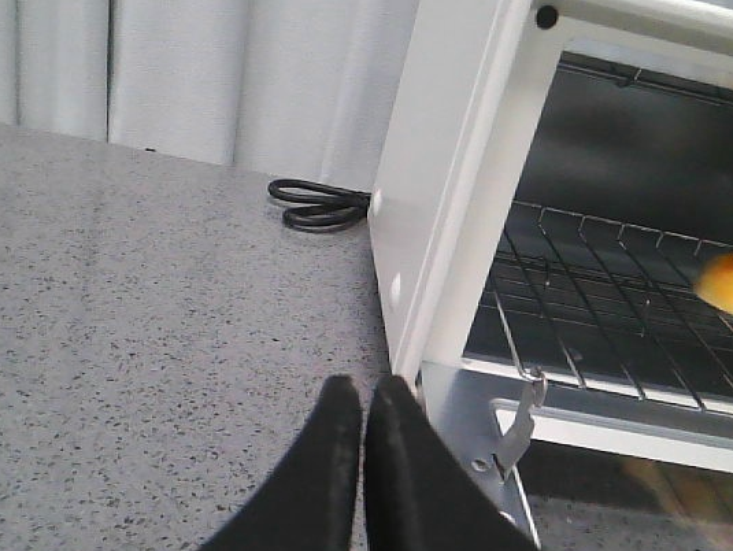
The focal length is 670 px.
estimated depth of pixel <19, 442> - 266 millimeters
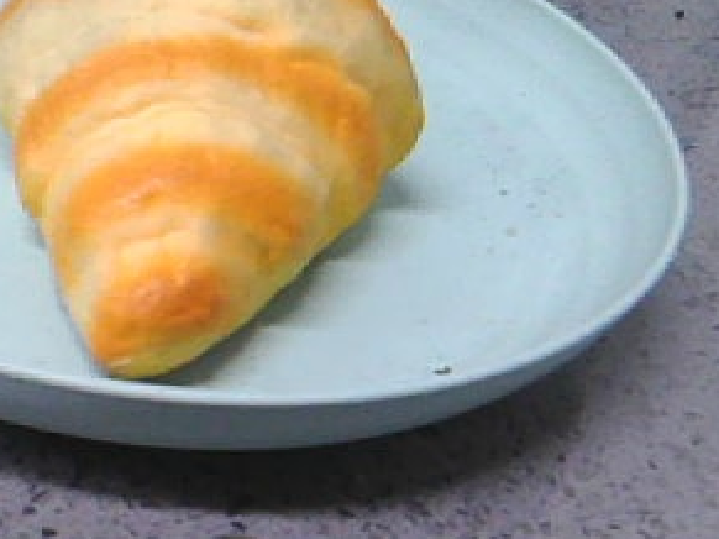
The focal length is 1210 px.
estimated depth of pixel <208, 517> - 183 millimeters
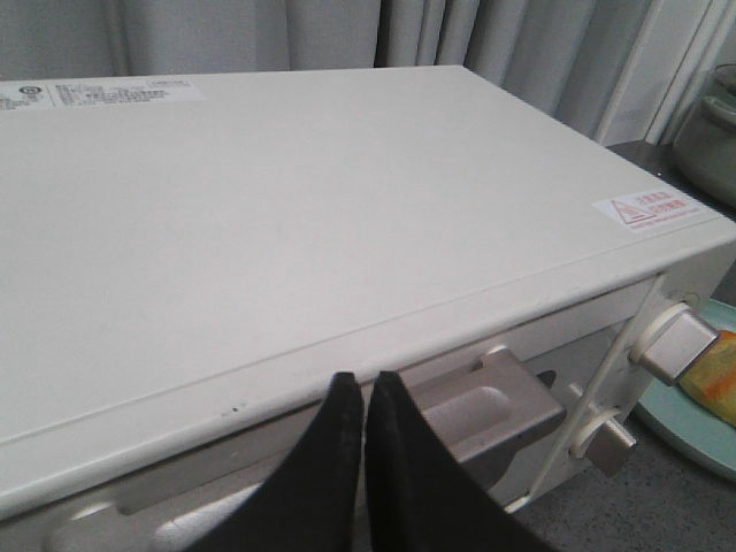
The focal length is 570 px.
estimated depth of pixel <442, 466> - 78 millimeters
